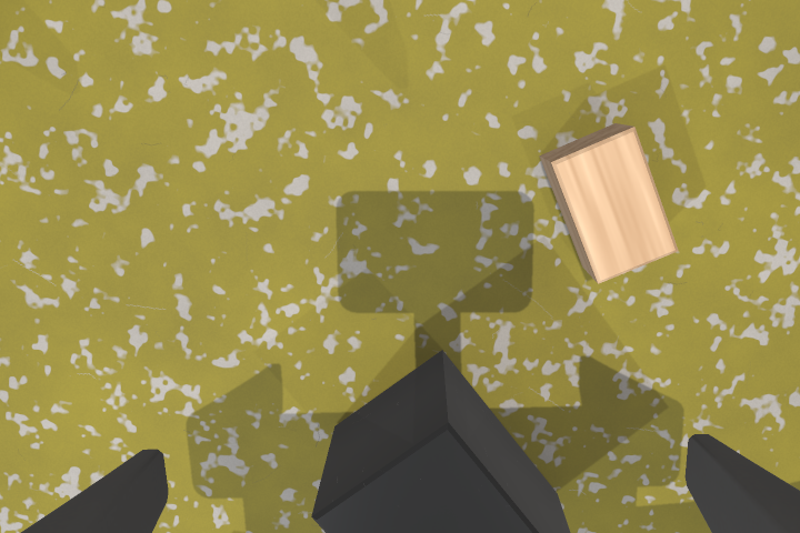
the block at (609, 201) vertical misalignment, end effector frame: 35 mm up
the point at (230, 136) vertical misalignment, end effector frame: 56 mm up
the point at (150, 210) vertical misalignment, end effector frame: 27 mm up
